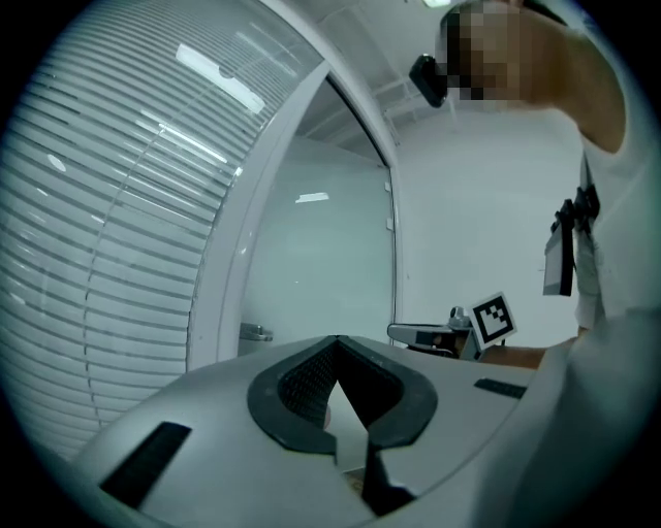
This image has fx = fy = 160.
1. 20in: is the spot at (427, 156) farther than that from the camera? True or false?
True.
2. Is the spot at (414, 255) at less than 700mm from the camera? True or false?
False.
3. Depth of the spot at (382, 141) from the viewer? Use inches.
It's about 39.1in away.
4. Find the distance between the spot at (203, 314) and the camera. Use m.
0.173m.
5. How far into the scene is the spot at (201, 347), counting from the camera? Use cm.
Estimated at 16.0cm.
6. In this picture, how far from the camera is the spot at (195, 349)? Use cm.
Its depth is about 15.3cm.
